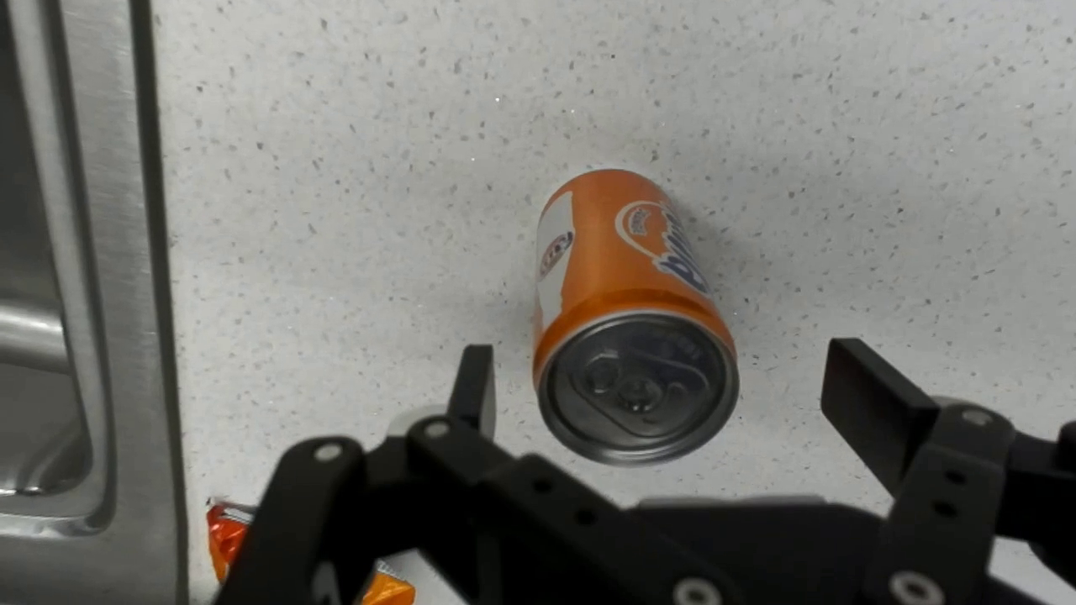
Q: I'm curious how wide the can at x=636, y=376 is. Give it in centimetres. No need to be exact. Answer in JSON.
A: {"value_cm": 5}
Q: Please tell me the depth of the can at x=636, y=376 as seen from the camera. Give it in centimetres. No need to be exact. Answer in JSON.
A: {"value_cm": 16}
